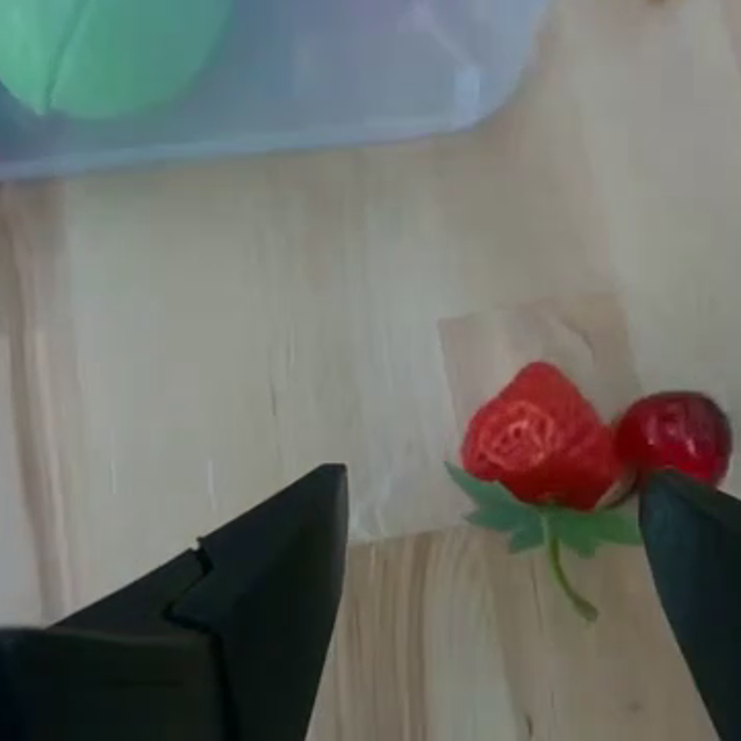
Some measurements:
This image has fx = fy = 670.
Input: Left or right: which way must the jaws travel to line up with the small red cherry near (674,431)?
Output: right
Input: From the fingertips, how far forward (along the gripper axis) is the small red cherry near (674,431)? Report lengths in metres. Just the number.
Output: 0.028
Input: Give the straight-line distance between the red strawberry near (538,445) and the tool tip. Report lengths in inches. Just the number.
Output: 0.8
